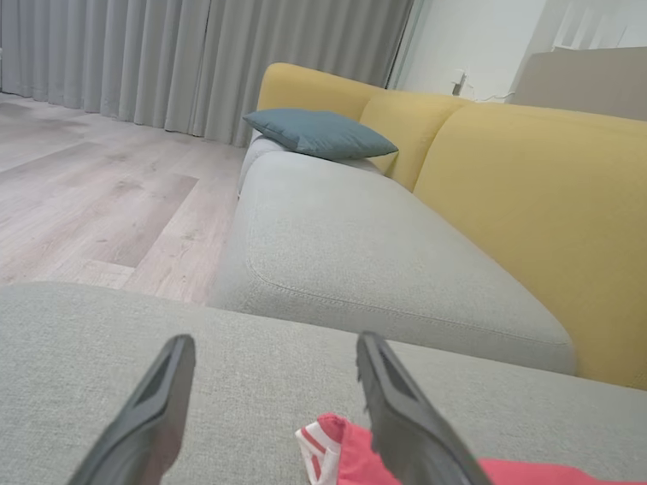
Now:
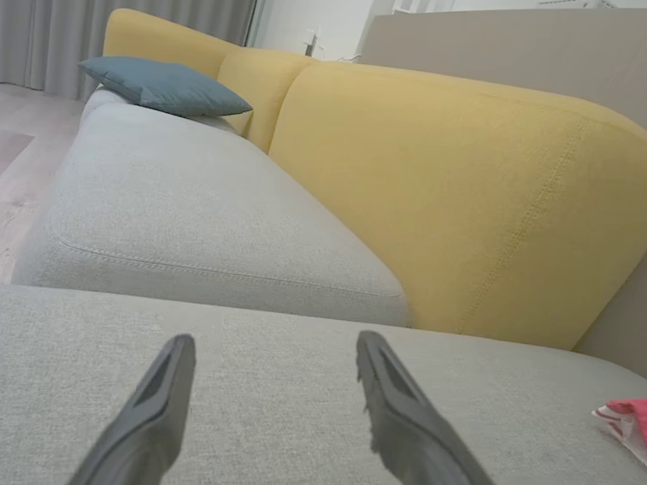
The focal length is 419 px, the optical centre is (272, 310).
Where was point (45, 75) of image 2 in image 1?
[205, 124]
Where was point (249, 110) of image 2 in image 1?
[394, 151]
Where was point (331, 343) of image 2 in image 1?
[512, 386]
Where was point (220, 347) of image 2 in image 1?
[417, 379]
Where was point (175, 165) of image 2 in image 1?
[340, 210]
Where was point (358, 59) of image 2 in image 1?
[512, 97]
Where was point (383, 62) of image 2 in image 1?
[541, 101]
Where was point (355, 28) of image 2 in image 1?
[509, 67]
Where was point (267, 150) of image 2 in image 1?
[413, 189]
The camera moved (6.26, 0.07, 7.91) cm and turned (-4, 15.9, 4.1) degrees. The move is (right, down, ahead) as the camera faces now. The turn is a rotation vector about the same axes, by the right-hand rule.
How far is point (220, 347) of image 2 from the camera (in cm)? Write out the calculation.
Match in image 1: (417, 379)
Lens distortion: small
Without the rotation = (417, 379) rotated by (4, -15.9, -4.1) degrees = (298, 340)
Parallax in x = 298 − 220 = 78 px
Pixels from centre = 298 − 272 = 26 px
Depth = (focal length × move right − pixels from centre × move ahead) / parallax = (419 × 6.26 − 26 × 7.91) / 78 = (2622.94 − 205.66) / 78 = 2417.28 / 78 = 31.0 cm
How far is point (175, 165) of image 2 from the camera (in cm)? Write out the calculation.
Match in image 1: (340, 210)
Lens distortion: small
Without the rotation = (340, 210) rotated by (4, -15.9, -4.1) degrees = (215, 178)
Parallax in x = 215 − 175 = 40 px
Pixels from centre = 215 − 272 = -57 px
Depth = (focal length × move right − pixels from centre × move ahead) / parallax = (419 × 6.26 − (-57) × 7.91) / 40 = (2622.94 − (-450.87)) / 40 = 3073.81 / 40 = 76.8 cm
